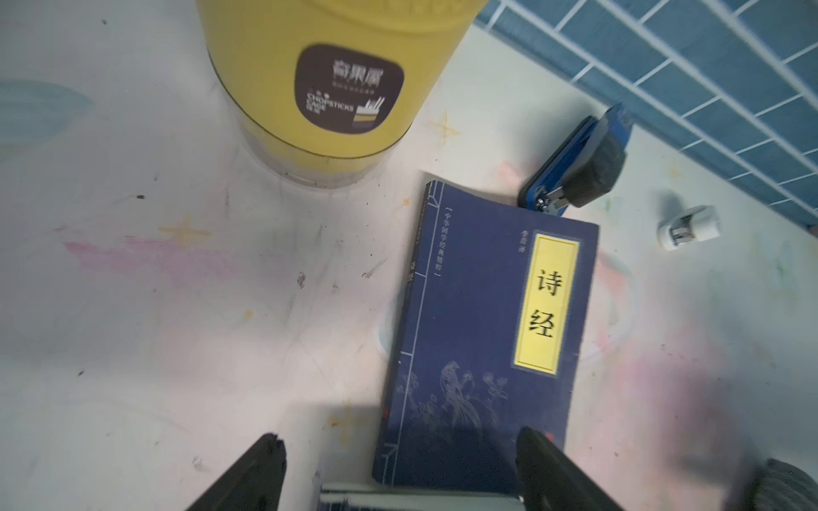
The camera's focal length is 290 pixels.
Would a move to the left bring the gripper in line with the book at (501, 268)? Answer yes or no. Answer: No.
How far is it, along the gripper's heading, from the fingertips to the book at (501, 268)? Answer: 12.3 cm.
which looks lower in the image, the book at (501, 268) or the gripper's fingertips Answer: The gripper's fingertips.
